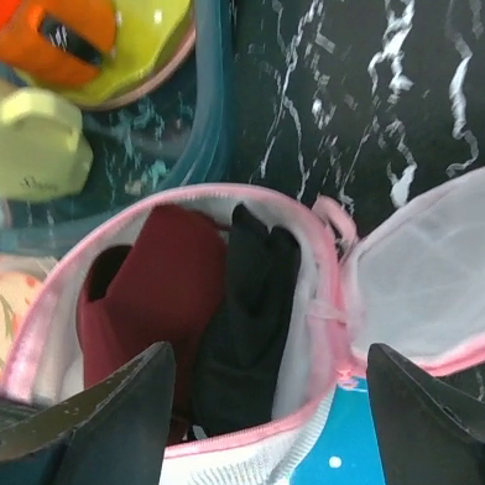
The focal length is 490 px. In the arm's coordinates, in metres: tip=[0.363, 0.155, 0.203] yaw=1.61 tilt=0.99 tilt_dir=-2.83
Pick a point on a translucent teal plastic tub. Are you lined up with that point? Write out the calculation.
Translucent teal plastic tub: at (160, 142)
Spot straight below the gripper: (326, 344)
Offset right in the image ≈ -0.167 m
Offset up in the image ≈ 0.154 m
Image right, in the arm's axes = (cos(yaw), sin(yaw)) = (cos(1.61), sin(1.61)) = (-0.039, 0.999)
Image up, in the arm's axes = (-sin(yaw), cos(yaw)) = (-0.999, -0.039)
Move = offset right * image right + offset up * image up = -0.167 * (-0.039, 0.999) + 0.154 * (-0.999, -0.039) = (-0.147, -0.173) m
New position = tip + move = (0.363, 0.155) + (-0.147, -0.173) = (0.216, -0.018) m
Distance to move = sqrt((-0.147)^2 + (-0.173)^2) = 0.227 m
Lined up (within 0.02 m)? 0.227 >= 0.02, so no
